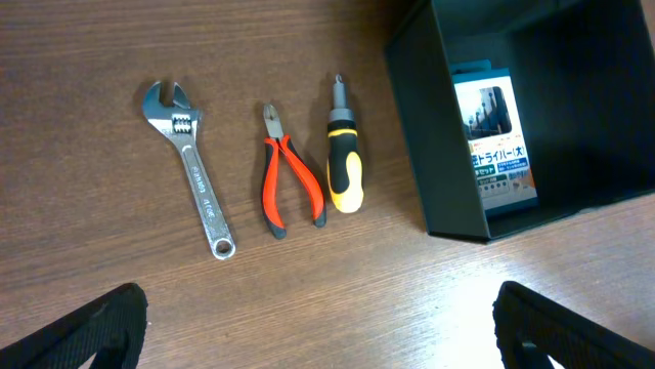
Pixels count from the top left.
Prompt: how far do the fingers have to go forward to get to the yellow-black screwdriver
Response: 18.0 cm

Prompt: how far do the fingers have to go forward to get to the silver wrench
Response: 18.4 cm

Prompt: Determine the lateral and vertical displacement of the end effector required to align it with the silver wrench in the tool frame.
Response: left 12.0 cm, up 0.4 cm

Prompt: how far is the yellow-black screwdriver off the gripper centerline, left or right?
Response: right 1.3 cm

